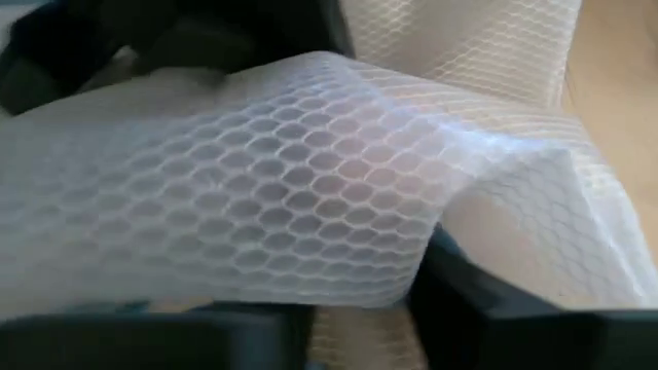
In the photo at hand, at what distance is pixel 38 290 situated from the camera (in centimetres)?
6.2

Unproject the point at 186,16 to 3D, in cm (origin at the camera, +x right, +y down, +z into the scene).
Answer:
(-4.0, -4.7, 9.2)

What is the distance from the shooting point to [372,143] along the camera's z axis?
0.067 metres

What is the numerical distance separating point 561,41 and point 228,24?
0.125 meters

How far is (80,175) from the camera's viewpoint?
6.4 cm

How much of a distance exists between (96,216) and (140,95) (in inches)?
1.45

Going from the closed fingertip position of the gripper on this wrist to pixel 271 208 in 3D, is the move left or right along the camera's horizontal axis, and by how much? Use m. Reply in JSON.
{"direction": "left", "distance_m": 0.021}

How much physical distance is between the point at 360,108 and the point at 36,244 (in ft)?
0.217

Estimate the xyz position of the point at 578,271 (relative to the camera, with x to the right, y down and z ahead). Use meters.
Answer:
(0.073, 0.025, 0.097)

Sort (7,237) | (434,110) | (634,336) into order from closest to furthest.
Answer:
(634,336) → (7,237) → (434,110)

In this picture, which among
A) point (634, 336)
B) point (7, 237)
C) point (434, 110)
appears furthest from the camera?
point (434, 110)

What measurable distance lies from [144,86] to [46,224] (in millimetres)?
44

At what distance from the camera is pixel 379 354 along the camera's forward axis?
0.100 meters

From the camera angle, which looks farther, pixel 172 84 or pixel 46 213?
pixel 172 84

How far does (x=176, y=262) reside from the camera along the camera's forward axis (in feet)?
0.205

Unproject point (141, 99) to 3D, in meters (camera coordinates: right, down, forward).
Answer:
(-0.047, -0.022, 0.082)

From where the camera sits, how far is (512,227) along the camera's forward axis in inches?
4.03

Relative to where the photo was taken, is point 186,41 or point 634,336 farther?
point 186,41

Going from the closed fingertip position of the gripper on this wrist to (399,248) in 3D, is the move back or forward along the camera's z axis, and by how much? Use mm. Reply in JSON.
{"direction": "back", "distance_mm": 39}

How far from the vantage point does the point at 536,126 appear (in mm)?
99

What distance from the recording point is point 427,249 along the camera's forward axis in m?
0.085

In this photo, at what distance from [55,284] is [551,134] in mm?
131

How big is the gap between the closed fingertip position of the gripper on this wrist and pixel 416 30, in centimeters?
8.3

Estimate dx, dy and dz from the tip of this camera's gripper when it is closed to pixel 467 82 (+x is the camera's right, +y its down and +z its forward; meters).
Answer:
(0.043, -0.059, 0.020)

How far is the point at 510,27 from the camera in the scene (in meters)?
0.124

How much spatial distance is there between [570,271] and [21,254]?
0.134 meters

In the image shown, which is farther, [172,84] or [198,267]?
[172,84]
